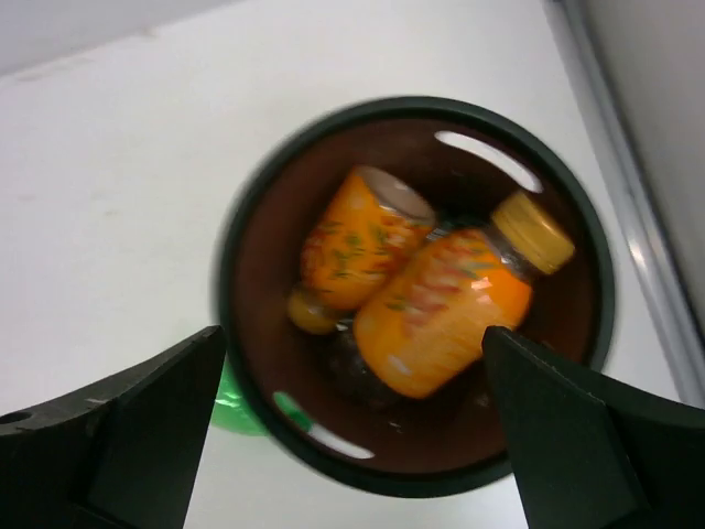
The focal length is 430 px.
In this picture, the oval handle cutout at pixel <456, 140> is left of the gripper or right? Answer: For alignment with the oval handle cutout at pixel <456, 140>, the direction of travel is right.
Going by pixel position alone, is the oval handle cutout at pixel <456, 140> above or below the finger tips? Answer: In the camera image, the oval handle cutout at pixel <456, 140> is above the finger tips.
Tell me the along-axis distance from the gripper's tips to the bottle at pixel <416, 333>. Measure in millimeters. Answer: The fingertips would draw level with the bottle at pixel <416, 333> after a forward move of 50 mm.
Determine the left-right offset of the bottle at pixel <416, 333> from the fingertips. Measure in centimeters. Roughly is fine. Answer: Measured sideways from the fingers, the position of the bottle at pixel <416, 333> is 3 cm to the right.
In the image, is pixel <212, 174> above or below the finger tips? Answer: In the image, pixel <212, 174> is above the finger tips.
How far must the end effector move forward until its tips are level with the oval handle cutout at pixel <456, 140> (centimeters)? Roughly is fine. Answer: The along-axis distance from the fingertips to the oval handle cutout at pixel <456, 140> works out to 12 cm.
